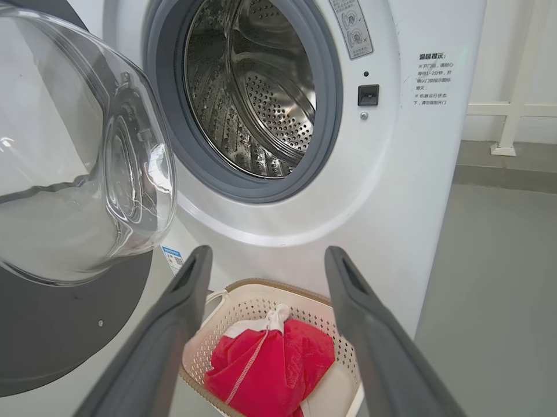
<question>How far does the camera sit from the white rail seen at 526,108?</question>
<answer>Approx. 874 mm</answer>
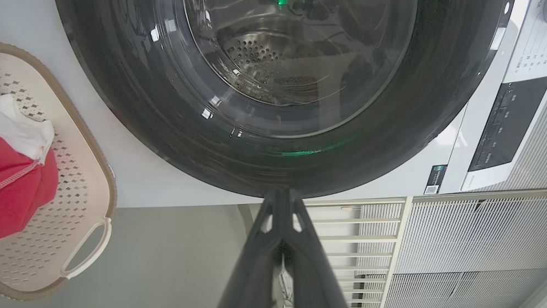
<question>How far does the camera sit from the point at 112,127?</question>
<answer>Approx. 410 mm</answer>
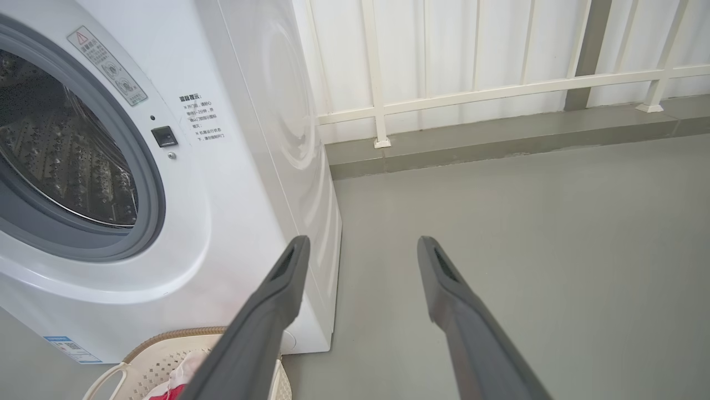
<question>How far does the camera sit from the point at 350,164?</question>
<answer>Approx. 1064 mm</answer>
